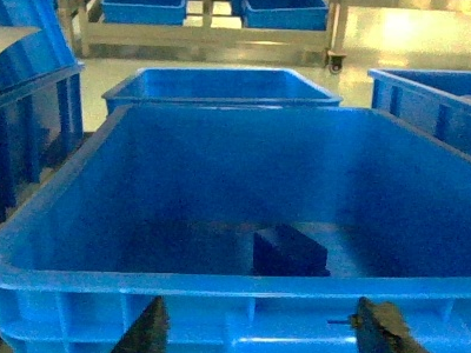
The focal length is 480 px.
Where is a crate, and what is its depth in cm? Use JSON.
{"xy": [154, 86], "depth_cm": 101.0}
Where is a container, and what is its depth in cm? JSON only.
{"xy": [54, 260], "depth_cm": 27.3}
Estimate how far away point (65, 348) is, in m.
0.200
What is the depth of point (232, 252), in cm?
56.8
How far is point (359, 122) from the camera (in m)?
0.586
